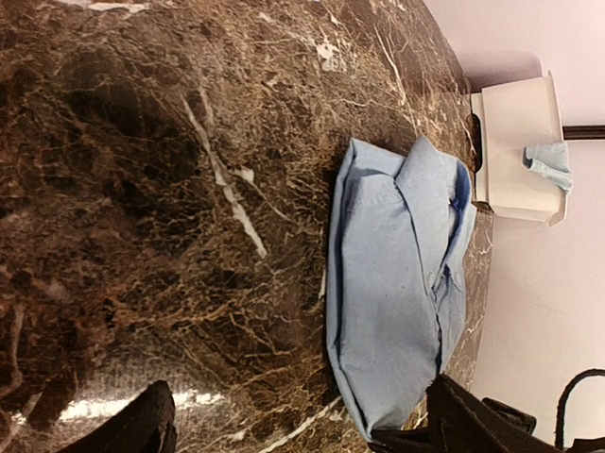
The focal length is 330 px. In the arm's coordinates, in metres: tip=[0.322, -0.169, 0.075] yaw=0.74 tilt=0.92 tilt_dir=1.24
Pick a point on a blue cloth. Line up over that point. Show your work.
Blue cloth: pixel (402, 211)
Going straight down, the gripper lands at: (196, 347)
Gap right in the image ≈ 0.147 m
Gap up in the image ≈ 0.061 m
Image right, in the arm's axes = (cos(yaw), sin(yaw)) = (cos(0.74), sin(0.74)) = (0.738, 0.674)
Image up, in the arm's axes = (-sin(yaw), cos(yaw)) = (-0.674, 0.738)
Move = gap right × image right + gap up × image up = 0.147 × (0.738, 0.674) + 0.061 × (-0.674, 0.738) = (0.067, 0.144) m
Target = tip + move = (0.322, -0.169) + (0.067, 0.144) = (0.389, -0.025) m
Distance to move = √(0.067² + 0.144²) = 0.159 m
Lined up before the move (within 0.02 m)? 0.159 ≥ 0.02, so no
